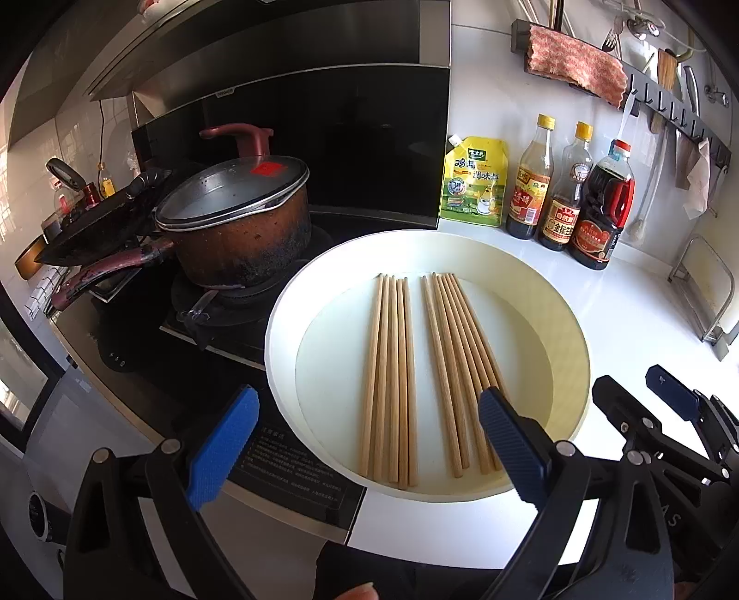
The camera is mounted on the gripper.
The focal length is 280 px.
The point at column 208, row 165 has a depth from the camera of 53.7 centimetres.
The camera is separated from the point at column 478, row 156 by 45.2 centimetres.
The distance separating the point at column 469, row 120 and the point at column 208, row 165 is roughly 58.5 centimetres.
